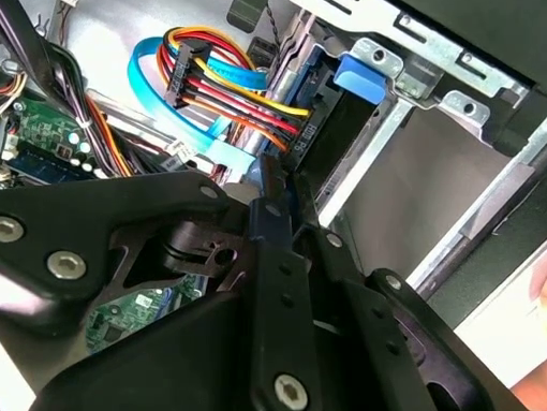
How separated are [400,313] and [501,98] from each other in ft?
0.255

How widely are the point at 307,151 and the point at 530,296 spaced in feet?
1.088

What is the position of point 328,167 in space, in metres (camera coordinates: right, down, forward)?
(0.021, -0.014, 0.162)

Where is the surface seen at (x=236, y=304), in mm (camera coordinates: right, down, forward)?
(-8, 20, 87)

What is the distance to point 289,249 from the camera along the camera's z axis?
0.103m

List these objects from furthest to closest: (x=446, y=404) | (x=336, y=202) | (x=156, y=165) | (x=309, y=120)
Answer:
(x=156, y=165), (x=336, y=202), (x=309, y=120), (x=446, y=404)

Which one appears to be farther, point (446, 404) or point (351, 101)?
point (351, 101)

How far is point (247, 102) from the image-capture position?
0.482 feet

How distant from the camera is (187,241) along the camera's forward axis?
10.8 cm

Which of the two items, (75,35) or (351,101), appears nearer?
(351,101)

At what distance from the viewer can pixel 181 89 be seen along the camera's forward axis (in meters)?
0.149

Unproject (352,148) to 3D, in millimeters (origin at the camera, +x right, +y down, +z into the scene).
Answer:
(29, -21, 159)

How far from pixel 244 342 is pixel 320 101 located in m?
0.098

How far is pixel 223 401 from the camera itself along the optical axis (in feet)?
0.216

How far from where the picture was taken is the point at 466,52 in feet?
0.415

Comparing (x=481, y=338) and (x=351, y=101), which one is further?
(x=481, y=338)

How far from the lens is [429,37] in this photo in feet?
0.409

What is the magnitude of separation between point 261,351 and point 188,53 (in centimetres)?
11.1

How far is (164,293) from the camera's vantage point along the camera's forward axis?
0.358 metres

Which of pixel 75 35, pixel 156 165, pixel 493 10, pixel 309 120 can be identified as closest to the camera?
pixel 493 10

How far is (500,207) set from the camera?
0.150 m

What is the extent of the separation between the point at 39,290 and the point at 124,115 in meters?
0.264

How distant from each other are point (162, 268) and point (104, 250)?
1.38 inches
